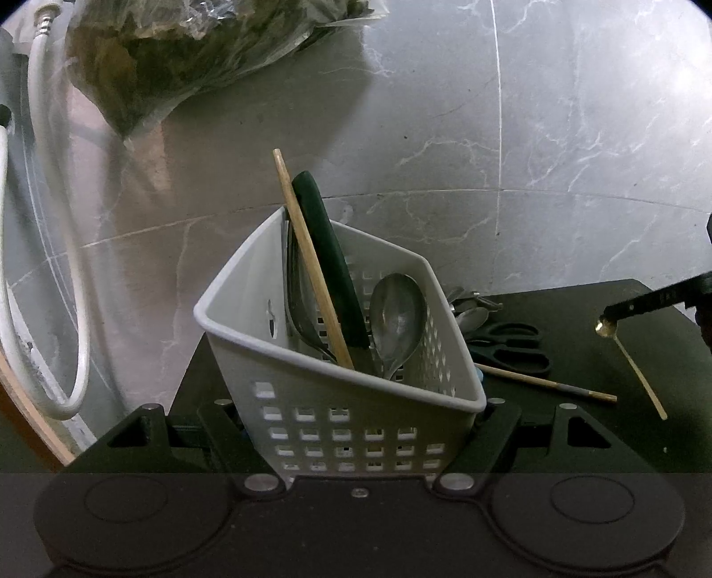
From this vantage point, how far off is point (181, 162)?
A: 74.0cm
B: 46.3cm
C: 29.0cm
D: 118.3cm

C: 29.0cm

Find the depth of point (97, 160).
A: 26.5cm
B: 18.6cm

A: 26.5cm

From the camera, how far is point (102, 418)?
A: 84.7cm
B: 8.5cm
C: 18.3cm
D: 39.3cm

D: 39.3cm

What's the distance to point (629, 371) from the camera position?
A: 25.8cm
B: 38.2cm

A: 25.8cm

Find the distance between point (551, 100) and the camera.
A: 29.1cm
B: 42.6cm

A: 29.1cm

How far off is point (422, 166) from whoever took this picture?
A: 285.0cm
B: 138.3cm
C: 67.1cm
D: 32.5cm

D: 32.5cm

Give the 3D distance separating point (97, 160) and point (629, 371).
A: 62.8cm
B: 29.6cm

A: 62.8cm

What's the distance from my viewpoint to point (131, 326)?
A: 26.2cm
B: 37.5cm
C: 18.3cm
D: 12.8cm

B: 37.5cm

